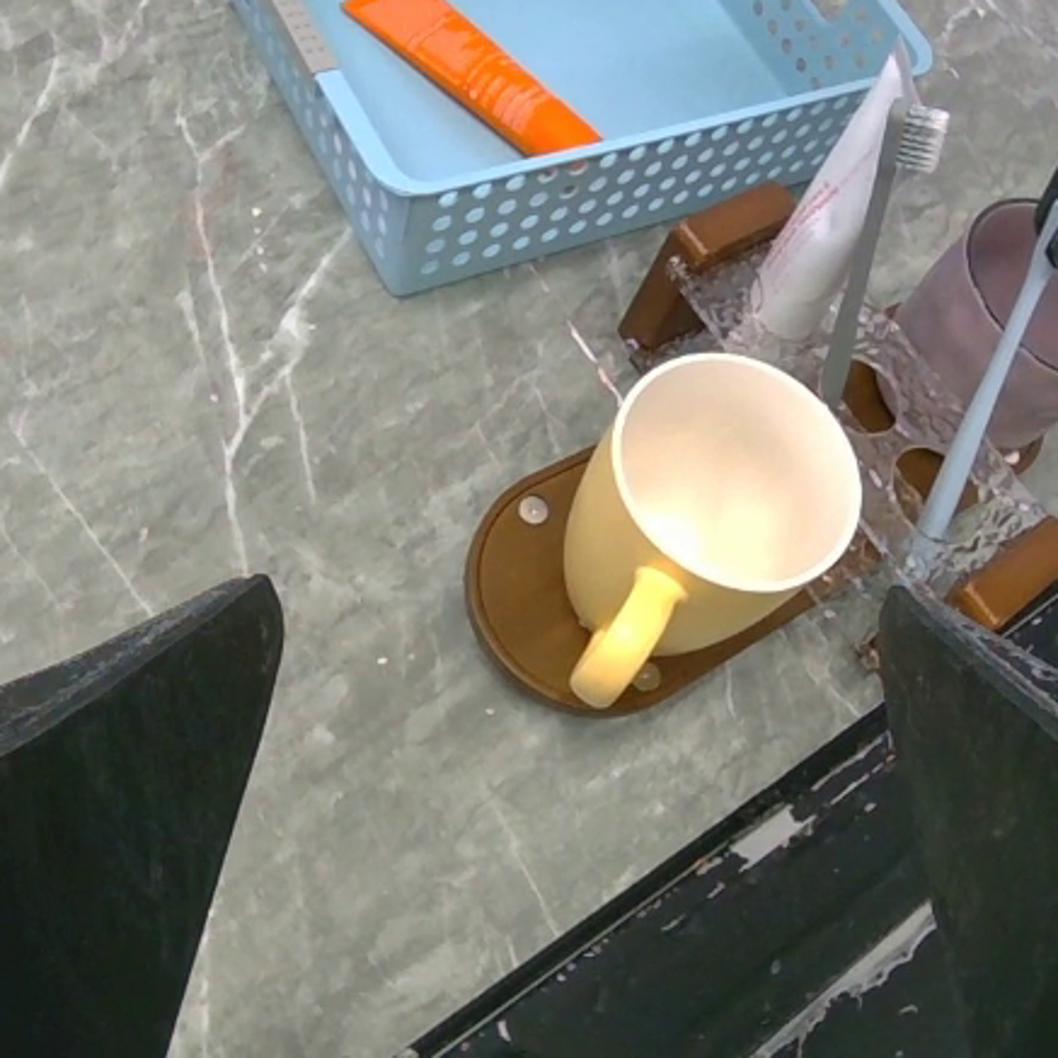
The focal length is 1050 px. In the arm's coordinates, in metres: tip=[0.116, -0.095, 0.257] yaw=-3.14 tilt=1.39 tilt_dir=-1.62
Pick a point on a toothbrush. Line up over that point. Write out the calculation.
Toothbrush: pixel (911, 148)
Where the gripper would land: (374, 861)
Offset right in the picture ≈ 0.110 m
Offset up in the picture ≈ 0.177 m
Picture right, in the arm's axes = (cos(yaw), sin(yaw)) = (cos(-3.14), sin(-3.14)) = (-1.000, -0.002)
Picture up, in the arm's axes = (-sin(yaw), cos(yaw)) = (0.002, -1.000)
Move = offset right * picture right + offset up * picture up = 0.110 * (-1.000, -0.002) + 0.177 * (0.002, -1.000) = (-0.110, -0.177) m
New position = tip + move = (0.116, -0.095) + (-0.110, -0.177) = (0.006, -0.272) m
Length of the move = sqrt((-0.110)^2 + (-0.177)^2) = 0.208 m
Lined up before the move (within 0.02 m)? 0.208 >= 0.02, so no
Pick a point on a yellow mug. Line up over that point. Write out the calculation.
Yellow mug: pixel (717, 499)
Where the gripper would land: (374, 861)
Offset right in the picture ≈ 0.101 m
Offset up in the picture ≈ 0.123 m
Picture right, in the arm's axes = (cos(yaw), sin(yaw)) = (cos(-3.14), sin(-3.14)) = (-1.000, -0.002)
Picture up, in the arm's axes = (-sin(yaw), cos(yaw)) = (0.002, -1.000)
Move = offset right * picture right + offset up * picture up = 0.101 * (-1.000, -0.002) + 0.123 * (0.002, -1.000) = (-0.101, -0.123) m
New position = tip + move = (0.116, -0.095) + (-0.101, -0.123) = (0.015, -0.218) m
Length of the move = sqrt((-0.101)^2 + (-0.123)^2) = 0.159 m
Lined up before the move (within 0.02 m)? 0.159 >= 0.02, so no
